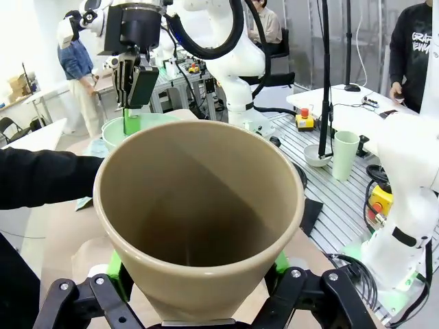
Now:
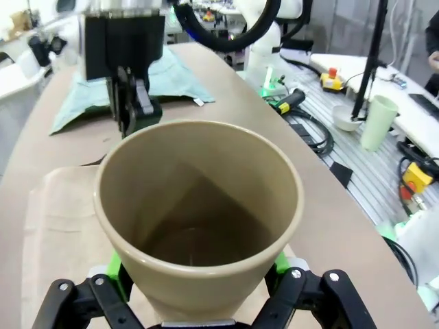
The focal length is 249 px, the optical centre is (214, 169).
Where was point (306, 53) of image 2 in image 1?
[290, 86]
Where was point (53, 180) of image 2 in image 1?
[88, 248]
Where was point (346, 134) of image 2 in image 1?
[319, 170]
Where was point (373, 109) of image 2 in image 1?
[337, 145]
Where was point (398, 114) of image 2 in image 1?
[367, 140]
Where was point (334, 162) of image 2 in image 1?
[306, 199]
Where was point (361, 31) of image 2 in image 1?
[340, 50]
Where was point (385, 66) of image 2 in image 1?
[358, 89]
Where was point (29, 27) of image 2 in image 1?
[28, 92]
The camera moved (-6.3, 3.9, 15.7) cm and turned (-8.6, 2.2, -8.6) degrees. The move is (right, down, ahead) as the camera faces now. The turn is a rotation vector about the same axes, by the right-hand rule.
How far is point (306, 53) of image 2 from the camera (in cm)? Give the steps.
Match in image 1: (290, 86)
Lens distortion: too large to triangulate
Depth ~ 214.7 cm
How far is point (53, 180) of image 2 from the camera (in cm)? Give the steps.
Match in image 1: (88, 248)
Lens distortion: too large to triangulate
Depth ~ 33.2 cm
